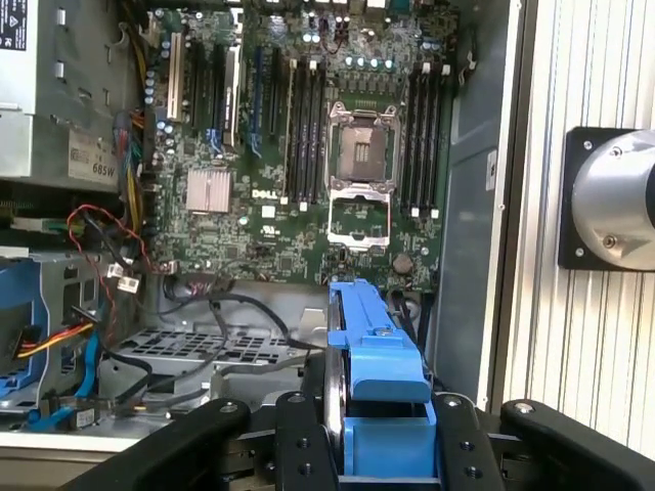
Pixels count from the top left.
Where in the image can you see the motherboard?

(306, 153)

